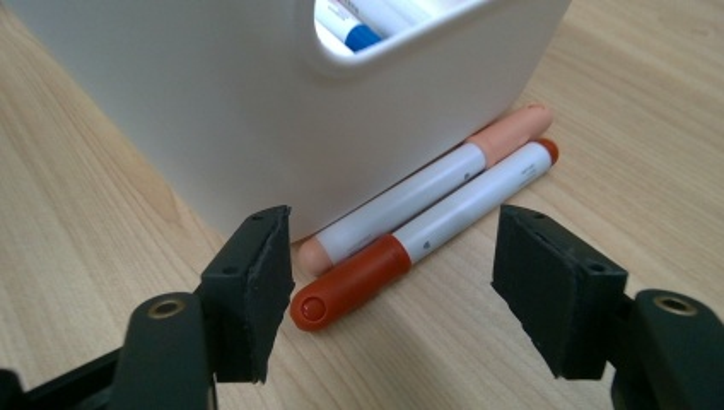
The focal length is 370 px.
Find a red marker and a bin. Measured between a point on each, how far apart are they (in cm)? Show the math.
Red marker: at (417, 250), depth ≈ 14.0 cm
Bin: at (214, 110), depth ≈ 7.7 cm
Offset in the image plane ≈ 6.3 cm
Depth offset = 14.0 - 7.7 = 6.3 cm
Distance = √(offset in the image plane² + depth offset²) = √(6.3² + 6.3²) = 8.9 cm
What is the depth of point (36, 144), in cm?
18.5
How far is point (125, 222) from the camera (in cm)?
16.2
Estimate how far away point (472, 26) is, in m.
0.102
